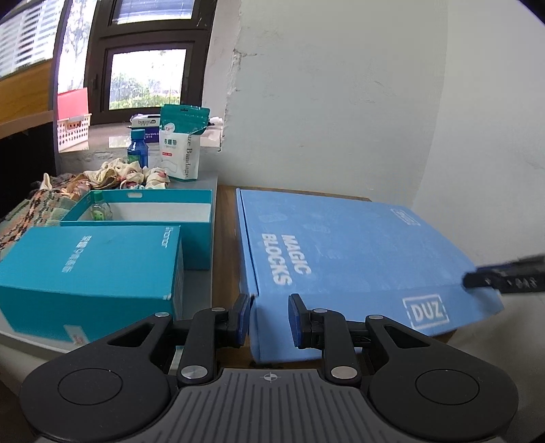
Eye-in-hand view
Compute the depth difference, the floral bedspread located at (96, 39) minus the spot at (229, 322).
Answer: I don't see a floral bedspread.
what depth is the spot at (307, 141) at
Answer: Somewhere near 0.564 m.
i need the depth for the spot at (332, 367)
Answer: It's roughly 0.063 m from the lens.
Locate the open teal box and estimate the distance from the camera (m).
Answer: (143, 211), 0.283 m
